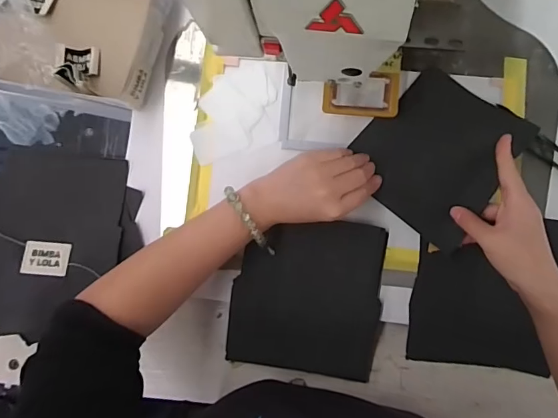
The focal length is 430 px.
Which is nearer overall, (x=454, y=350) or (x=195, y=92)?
(x=454, y=350)

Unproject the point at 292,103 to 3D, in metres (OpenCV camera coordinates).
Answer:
(0.015, -0.119, 0.482)

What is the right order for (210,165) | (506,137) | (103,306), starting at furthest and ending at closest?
(210,165)
(506,137)
(103,306)

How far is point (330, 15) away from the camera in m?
0.27

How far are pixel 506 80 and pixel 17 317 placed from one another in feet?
1.95

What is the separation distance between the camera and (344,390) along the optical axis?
1.518 ft

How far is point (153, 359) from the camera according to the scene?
457 millimetres

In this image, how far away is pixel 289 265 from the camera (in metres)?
0.46

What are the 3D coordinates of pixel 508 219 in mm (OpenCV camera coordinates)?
(212, 10, 380)

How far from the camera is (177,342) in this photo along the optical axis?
0.47 metres

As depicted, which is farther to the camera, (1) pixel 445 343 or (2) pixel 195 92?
(2) pixel 195 92

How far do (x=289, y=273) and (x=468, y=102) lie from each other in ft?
0.87

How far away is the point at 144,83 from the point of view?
0.48m

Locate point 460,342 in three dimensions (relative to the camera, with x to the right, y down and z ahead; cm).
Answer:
(19.0, 13.9, 43.4)

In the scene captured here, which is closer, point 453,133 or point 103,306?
point 103,306

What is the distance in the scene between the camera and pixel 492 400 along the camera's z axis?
17.30 inches

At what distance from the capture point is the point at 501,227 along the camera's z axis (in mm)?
384

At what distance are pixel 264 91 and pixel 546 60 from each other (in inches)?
12.42

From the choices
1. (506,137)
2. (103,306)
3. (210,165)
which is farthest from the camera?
(210,165)

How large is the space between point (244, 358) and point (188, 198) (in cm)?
18.5

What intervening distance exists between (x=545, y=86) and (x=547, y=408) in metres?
0.34

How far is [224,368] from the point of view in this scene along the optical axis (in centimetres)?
48.7

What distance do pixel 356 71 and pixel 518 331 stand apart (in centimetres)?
29.4
